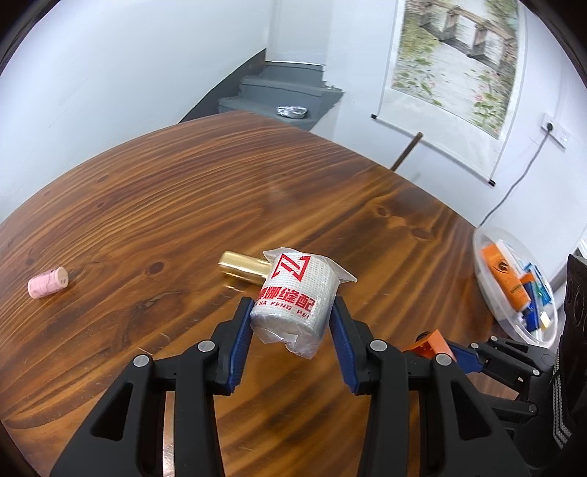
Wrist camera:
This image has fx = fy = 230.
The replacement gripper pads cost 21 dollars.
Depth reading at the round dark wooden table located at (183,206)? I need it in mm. 271 mm
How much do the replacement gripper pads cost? The replacement gripper pads cost 21 dollars.
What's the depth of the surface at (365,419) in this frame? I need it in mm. 123 mm
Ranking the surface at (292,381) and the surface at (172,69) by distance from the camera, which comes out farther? The surface at (172,69)
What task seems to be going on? Picking up or placing a wrapped packet
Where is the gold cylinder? On the wooden table, next to the red-and-white wrapped packet
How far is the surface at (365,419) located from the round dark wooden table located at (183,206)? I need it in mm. 305 mm
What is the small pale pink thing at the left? It looks like a small pink cylinder, lying on its side.
